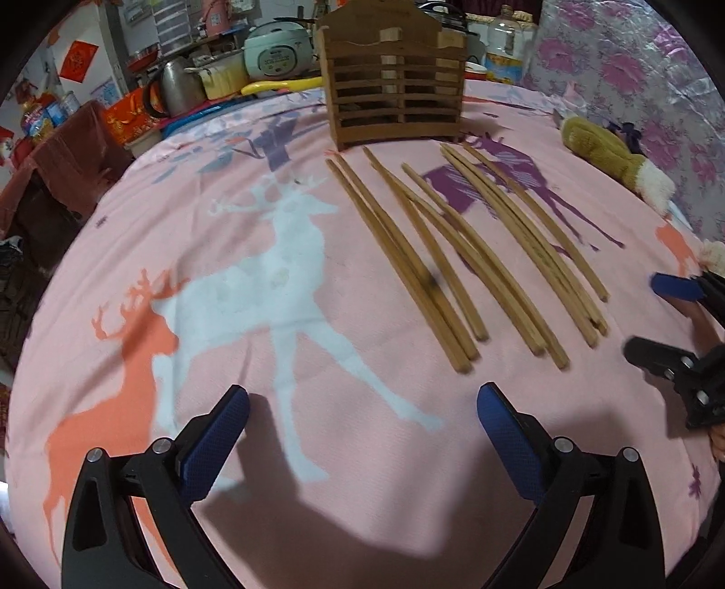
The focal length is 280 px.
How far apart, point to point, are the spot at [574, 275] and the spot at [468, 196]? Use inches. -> 3.9 inches
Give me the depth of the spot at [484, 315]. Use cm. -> 13.4 centimetres
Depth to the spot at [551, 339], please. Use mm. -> 120 millimetres
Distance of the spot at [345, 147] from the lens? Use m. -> 0.249 metres
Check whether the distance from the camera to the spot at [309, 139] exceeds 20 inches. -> nope
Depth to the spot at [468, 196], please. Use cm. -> 19.3 centimetres
